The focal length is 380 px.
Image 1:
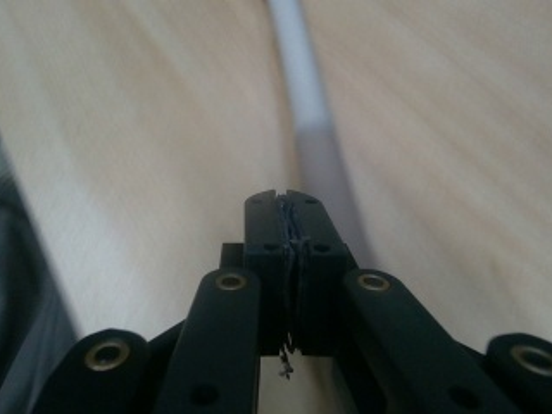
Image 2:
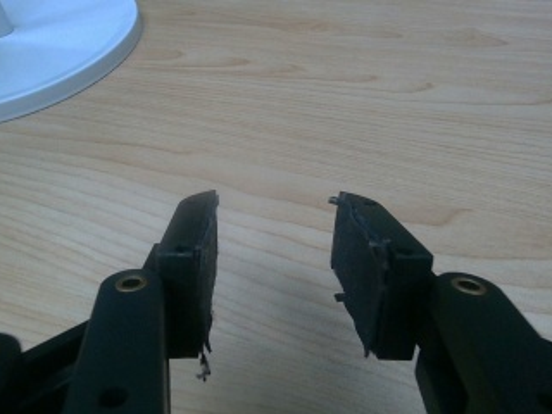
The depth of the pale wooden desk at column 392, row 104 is 22.8 centimeters.
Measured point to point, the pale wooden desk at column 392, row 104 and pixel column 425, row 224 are 8.8 centimeters apart.
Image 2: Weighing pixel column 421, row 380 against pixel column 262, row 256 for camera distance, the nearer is pixel column 421, row 380.
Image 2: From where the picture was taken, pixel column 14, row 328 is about 13.7 centimeters away.
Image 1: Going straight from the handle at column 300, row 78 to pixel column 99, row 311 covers 12.3 centimeters.
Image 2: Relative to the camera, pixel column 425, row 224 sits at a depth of 17.2 centimeters.
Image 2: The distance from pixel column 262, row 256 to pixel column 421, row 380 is 9.4 centimeters.
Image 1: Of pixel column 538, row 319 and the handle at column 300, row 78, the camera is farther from the handle at column 300, row 78.
